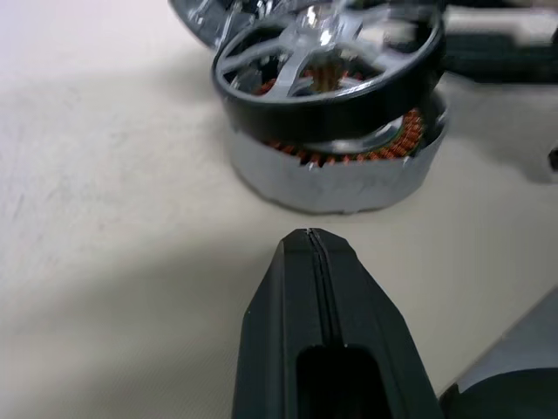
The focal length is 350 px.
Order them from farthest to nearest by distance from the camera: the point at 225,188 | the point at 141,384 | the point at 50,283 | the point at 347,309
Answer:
1. the point at 225,188
2. the point at 50,283
3. the point at 141,384
4. the point at 347,309

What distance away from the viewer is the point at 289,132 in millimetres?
121

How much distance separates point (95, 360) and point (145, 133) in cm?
11.4

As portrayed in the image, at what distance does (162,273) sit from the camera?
12.4 centimetres

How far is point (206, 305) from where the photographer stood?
11.6 cm

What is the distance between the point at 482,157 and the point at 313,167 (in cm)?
9.8

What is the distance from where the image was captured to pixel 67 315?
11.4 centimetres

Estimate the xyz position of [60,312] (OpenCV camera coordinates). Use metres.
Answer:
(-0.073, 0.034, 0.114)

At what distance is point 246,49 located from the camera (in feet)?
0.509

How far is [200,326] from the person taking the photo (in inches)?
4.38

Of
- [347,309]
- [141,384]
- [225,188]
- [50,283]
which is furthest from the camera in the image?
[225,188]

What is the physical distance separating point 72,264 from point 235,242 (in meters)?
0.061

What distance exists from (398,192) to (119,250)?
0.110 meters

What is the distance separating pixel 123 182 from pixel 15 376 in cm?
8.3

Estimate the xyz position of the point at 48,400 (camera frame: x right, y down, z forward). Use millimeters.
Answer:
(-66, 54, 97)

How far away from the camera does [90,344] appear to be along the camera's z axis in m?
0.107

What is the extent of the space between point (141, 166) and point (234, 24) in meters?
0.077

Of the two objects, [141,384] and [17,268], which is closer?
[141,384]

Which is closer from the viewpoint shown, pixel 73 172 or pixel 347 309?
pixel 347 309

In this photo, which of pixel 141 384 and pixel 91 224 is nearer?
pixel 141 384

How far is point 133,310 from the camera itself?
11.5 centimetres

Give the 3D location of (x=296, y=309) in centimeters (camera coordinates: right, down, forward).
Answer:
(0.3, 1.8, 6.4)

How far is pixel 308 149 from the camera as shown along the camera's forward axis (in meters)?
0.132
